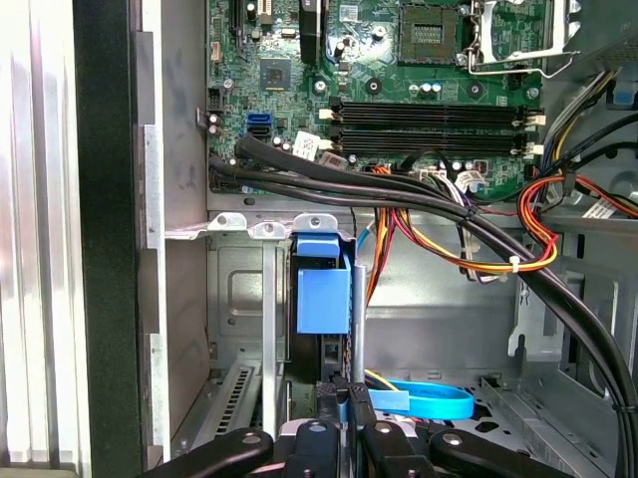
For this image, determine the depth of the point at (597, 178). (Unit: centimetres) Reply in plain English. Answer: From the viewpoint of this photo, the point at (597, 178) is 30.7 centimetres away.
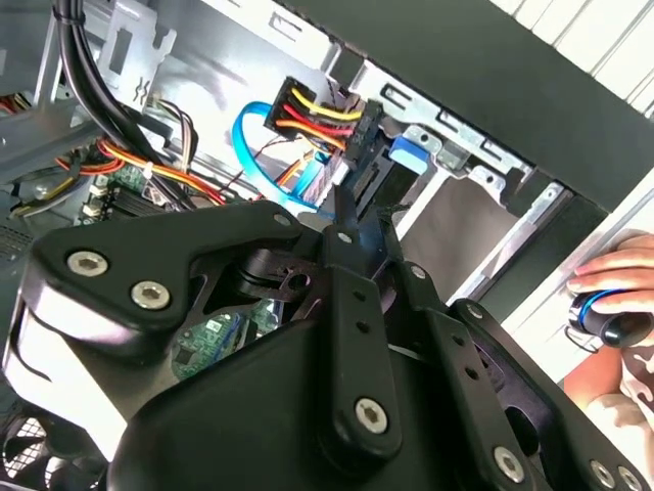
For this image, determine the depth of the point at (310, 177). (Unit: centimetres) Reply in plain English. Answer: From the viewpoint of this photo, the point at (310, 177) is 24.3 centimetres away.
